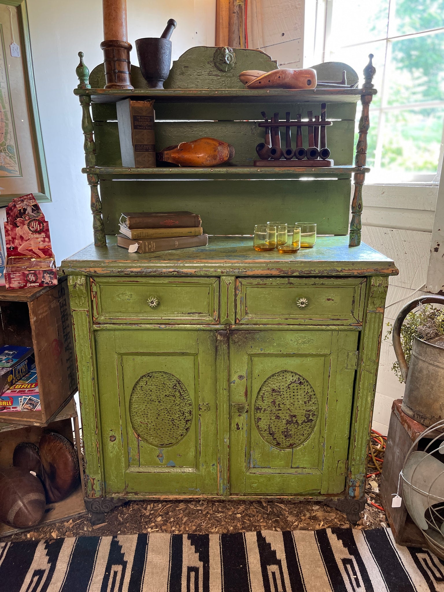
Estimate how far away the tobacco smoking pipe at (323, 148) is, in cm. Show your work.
Edges: (325, 103), (323, 159)
Physical span ≈ 26.3 cm
Apparent span = sqrt((325 - 323)^2 + (159 - 103)^2) = 56 px
Focal length ≈ 420 px
Distance = focal length * physical span / apparent span = 420 * 26.3 / 56 = 197.2 cm
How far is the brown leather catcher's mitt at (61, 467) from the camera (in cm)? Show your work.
Edges: (50, 431), (59, 500)
Physical span ≈ 33.4 cm
Apparent span = sqrt((59 - 50)^2 + (500 - 431)^2) = 70 px
Distance = focal length * physical span / apparent span = 420 * 33.4 / 70 = 200.4 cm
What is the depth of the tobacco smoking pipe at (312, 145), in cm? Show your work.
Edges: (311, 110), (310, 160)
Physical span ≈ 22.5 cm
Apparent span = sqrt((311 - 310)^2 + (160 - 110)^2) = 50 px
Distance = focal length * physical span / apparent span = 420 * 22.5 / 50 = 189.0 cm
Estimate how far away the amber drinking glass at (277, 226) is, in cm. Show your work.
Edges: (276, 221), (276, 243)
Physical span ≈ 9.9 cm
Apparent span = 243 - 221 = 22 px
Distance = focal length * physical span / apparent span = 420 * 9.9 / 22 = 189.0 cm
